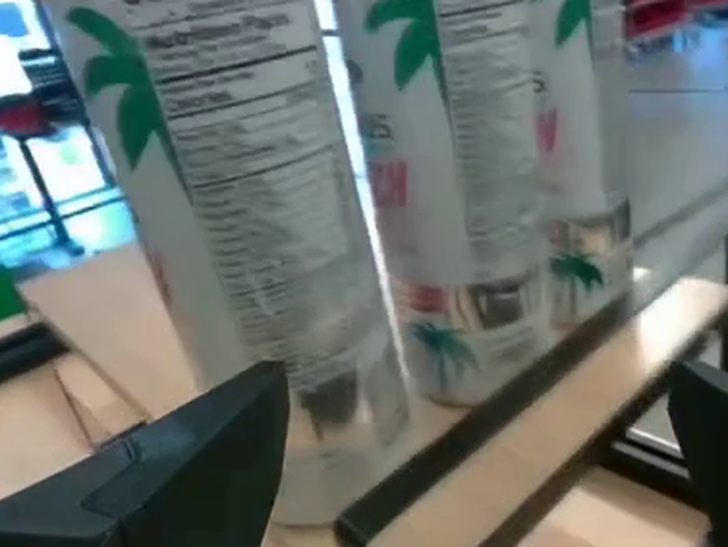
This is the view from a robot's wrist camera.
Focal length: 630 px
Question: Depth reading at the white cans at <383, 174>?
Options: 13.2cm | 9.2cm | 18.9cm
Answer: 18.9cm

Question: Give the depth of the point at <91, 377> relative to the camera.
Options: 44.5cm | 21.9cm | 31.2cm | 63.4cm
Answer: 63.4cm

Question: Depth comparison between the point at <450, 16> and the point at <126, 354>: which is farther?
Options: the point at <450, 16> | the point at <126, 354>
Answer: the point at <126, 354>

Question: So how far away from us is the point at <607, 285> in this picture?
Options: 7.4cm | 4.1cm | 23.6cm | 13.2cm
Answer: 23.6cm

